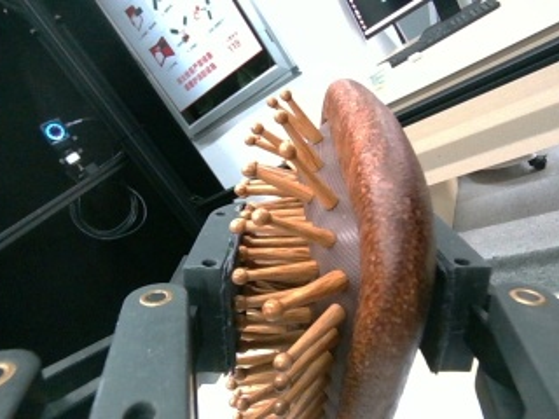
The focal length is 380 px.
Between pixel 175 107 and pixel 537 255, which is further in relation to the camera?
pixel 175 107

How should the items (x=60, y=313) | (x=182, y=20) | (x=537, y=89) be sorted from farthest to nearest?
(x=182, y=20) > (x=60, y=313) > (x=537, y=89)

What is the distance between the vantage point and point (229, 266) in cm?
7.9

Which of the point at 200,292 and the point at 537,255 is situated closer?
the point at 200,292

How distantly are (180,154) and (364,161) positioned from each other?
1467 millimetres

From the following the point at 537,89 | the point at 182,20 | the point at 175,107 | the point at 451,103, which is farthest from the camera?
the point at 175,107

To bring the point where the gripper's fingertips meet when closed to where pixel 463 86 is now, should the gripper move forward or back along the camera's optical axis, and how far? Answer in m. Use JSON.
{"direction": "forward", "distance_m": 0.746}

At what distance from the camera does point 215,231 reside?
9.3cm

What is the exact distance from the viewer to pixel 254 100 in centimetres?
145.5

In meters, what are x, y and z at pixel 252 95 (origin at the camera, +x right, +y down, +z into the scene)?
(-0.102, -0.435, 1.444)

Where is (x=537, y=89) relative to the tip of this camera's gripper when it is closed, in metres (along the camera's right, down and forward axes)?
(0.734, -0.352, 0.961)

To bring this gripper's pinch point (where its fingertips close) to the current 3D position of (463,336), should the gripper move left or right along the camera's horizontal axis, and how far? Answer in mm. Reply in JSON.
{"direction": "right", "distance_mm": 28}

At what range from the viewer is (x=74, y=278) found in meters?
1.30

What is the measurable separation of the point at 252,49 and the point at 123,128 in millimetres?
549

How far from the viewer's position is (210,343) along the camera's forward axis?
0.255 ft

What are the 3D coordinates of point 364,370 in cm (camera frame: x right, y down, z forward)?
(1.5, 2.8, 6.6)

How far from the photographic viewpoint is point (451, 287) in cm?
7.6

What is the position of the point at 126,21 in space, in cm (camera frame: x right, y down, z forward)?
(-58.0, -71.4, 144.4)

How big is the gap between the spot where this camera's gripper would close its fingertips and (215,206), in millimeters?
1395

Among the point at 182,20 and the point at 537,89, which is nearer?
the point at 537,89

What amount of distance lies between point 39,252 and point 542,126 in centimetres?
163.4

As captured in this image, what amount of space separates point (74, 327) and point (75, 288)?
126 millimetres

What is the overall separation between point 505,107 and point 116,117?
4.284 ft

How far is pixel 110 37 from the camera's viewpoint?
1.32m

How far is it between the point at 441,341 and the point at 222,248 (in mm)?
51

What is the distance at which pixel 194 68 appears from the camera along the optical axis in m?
1.47

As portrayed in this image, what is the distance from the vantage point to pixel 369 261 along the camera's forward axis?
6.6cm
